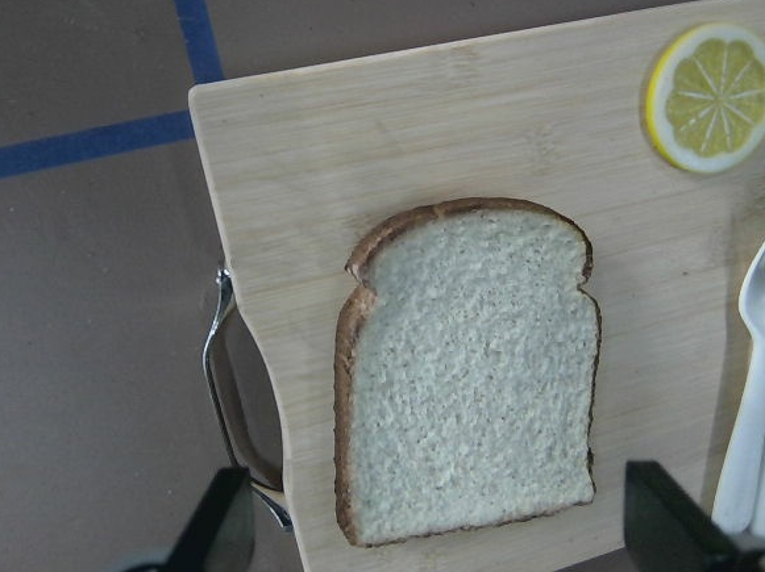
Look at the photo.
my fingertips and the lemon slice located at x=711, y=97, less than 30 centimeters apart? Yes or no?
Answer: Yes
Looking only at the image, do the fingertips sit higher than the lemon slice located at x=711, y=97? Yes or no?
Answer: No
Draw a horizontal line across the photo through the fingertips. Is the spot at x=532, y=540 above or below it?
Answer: Below
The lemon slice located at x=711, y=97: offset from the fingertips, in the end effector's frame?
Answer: Right 11.6 centimeters, up 11.1 centimeters, forward 9.4 centimeters
